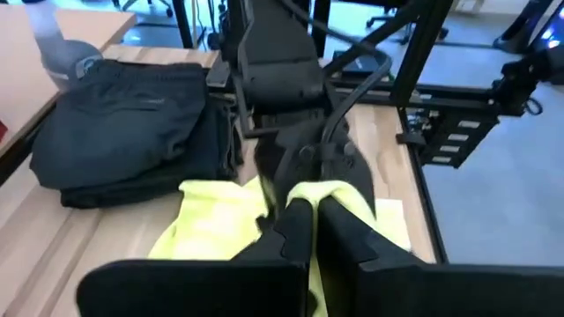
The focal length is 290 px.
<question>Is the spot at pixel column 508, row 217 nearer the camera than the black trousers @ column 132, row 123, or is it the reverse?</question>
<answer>the black trousers @ column 132, row 123</answer>
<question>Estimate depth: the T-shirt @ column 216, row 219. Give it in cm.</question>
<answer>42.5cm</answer>
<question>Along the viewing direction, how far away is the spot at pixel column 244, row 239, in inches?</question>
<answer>15.8in</answer>
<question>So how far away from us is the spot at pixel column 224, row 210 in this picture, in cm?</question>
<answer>43.0cm</answer>
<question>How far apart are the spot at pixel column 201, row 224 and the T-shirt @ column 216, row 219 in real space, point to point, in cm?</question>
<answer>2.3cm</answer>
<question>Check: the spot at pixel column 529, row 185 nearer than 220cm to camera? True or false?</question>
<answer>true</answer>
